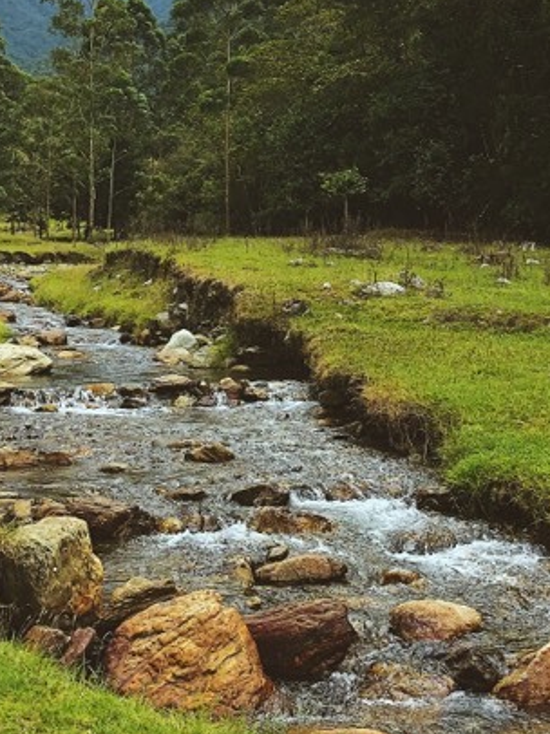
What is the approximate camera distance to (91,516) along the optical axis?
1096 cm

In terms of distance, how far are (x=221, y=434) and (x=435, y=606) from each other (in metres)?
7.64

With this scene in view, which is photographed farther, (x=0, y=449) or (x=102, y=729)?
(x=0, y=449)

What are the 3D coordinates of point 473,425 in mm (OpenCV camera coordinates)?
(2846, 809, 13079)

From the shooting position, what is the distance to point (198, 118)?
6586 centimetres

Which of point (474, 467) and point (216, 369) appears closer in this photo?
point (474, 467)

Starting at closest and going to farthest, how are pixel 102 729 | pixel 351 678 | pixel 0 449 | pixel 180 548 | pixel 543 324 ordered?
pixel 102 729
pixel 351 678
pixel 180 548
pixel 0 449
pixel 543 324

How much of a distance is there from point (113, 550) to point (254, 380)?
1017 cm

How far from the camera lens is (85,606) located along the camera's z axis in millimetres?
8590

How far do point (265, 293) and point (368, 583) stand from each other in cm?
1522

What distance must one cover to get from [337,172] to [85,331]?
67.8ft

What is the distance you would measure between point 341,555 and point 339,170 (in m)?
40.8

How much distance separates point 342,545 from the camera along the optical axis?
35.4ft

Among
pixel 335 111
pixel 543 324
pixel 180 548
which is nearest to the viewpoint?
pixel 180 548

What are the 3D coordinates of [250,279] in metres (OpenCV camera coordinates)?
(-0.71, -2.64, 26.77)

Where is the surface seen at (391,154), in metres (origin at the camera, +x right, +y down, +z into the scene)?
(6.17, -11.26, 46.50)

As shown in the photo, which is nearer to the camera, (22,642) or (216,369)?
(22,642)

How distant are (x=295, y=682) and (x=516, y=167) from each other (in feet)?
122

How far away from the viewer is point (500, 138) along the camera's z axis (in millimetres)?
42140

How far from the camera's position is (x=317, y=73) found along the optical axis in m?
50.8

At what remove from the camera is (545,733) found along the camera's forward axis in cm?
681

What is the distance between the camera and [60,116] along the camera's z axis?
73.6 meters

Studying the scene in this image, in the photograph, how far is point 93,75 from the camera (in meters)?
66.1
